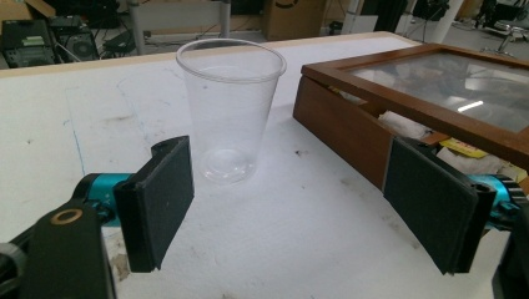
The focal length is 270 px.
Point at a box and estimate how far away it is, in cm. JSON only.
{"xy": [292, 16], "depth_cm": 261.5}
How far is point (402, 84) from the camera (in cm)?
27.1
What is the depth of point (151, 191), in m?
0.070
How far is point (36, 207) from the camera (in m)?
0.181
